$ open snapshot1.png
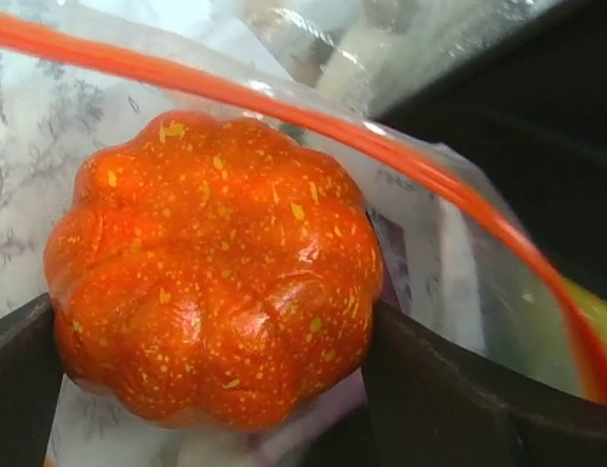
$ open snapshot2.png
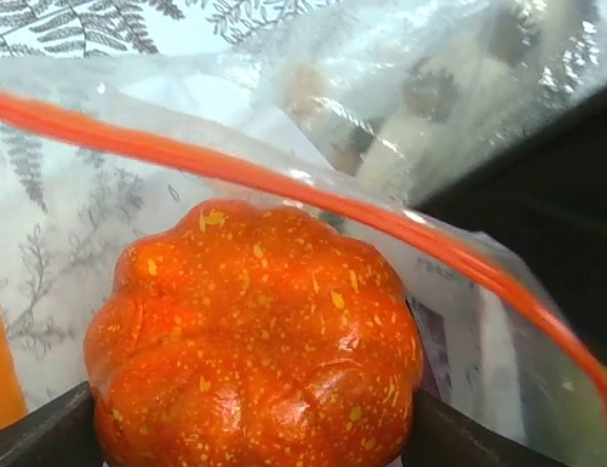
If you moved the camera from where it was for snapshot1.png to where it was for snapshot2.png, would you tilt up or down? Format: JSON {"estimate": "up"}
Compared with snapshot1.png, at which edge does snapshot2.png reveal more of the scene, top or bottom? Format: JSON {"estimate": "top"}
